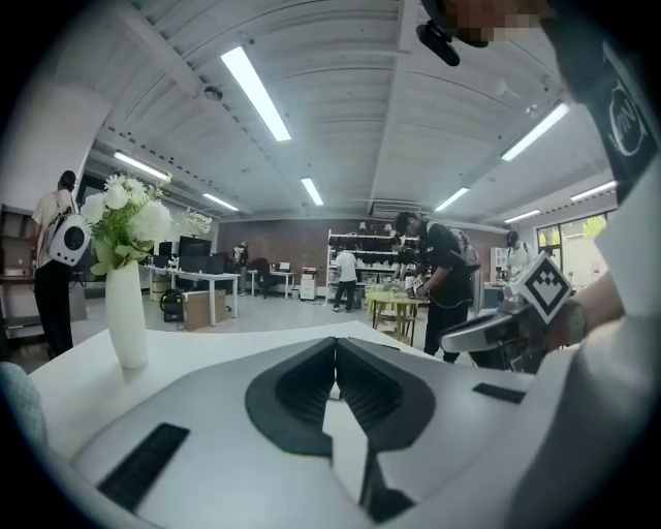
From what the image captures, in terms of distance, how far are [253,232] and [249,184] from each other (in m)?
1.782

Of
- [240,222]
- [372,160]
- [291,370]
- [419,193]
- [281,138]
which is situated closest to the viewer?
[291,370]

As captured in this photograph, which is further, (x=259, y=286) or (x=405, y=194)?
(x=259, y=286)

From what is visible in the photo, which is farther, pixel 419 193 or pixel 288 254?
pixel 288 254

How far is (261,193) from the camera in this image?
145.09 inches

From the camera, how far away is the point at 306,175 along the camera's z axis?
296.8cm

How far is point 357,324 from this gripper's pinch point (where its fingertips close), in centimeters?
45.3

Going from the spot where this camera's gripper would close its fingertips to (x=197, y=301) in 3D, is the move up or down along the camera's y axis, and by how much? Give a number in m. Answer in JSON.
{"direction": "down", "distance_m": 0.455}

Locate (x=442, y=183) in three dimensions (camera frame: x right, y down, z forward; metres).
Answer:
(2.340, -1.734, 2.749)

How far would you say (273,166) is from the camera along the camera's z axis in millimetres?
2622

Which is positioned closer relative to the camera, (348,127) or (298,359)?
(298,359)

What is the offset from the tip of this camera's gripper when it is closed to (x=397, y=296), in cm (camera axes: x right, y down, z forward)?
(57.3, 24.4, 125.3)

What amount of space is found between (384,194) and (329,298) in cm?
297.4

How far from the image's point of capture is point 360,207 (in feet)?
14.554

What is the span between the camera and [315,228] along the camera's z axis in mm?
4544

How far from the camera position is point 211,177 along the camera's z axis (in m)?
2.724

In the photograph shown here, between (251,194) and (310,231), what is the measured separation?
195.0 cm

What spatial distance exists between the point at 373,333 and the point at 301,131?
2.605 metres

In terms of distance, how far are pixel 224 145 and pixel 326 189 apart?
2336 mm

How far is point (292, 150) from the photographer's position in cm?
223.8

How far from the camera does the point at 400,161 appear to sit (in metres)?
2.355

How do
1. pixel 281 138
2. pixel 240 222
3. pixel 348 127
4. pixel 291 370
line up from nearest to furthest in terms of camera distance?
pixel 291 370, pixel 281 138, pixel 348 127, pixel 240 222

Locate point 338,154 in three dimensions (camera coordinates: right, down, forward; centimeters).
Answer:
(7.5, -186.6, 234.6)

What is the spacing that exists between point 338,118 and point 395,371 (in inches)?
97.70

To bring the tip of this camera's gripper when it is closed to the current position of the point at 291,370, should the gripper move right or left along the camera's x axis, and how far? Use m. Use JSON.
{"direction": "left", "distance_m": 0.028}

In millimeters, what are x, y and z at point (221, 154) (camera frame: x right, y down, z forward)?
(-2005, -1957, 2093)

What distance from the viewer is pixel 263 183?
3.216m
